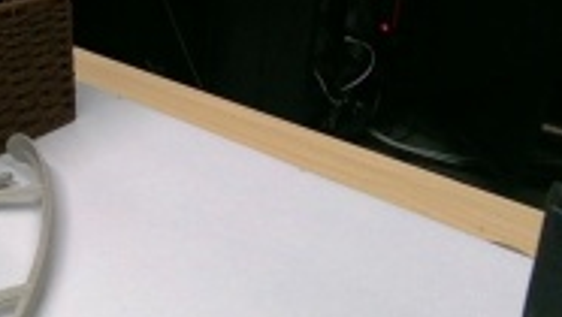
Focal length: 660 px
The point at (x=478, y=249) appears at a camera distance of 46.4 cm.
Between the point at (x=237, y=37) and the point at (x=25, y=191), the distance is 129.2 cm.
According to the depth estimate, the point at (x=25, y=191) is 46.1 cm from the camera.
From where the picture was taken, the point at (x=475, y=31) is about 170.6 cm away.
